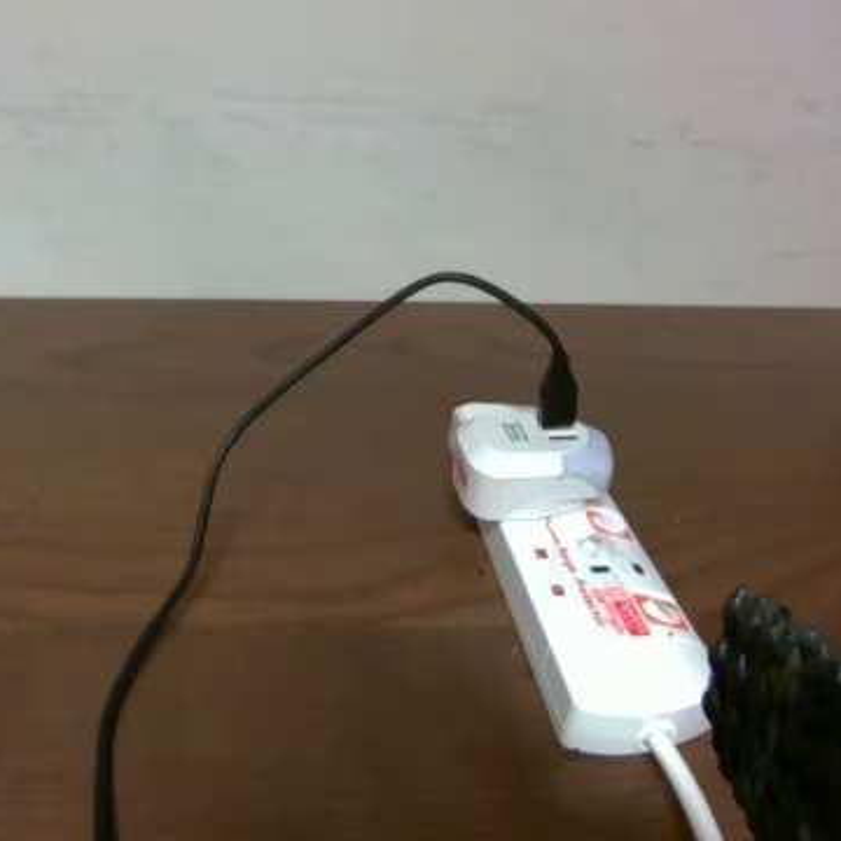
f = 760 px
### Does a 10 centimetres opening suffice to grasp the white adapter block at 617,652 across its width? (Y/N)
Y

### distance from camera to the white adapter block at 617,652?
about 28.2 centimetres

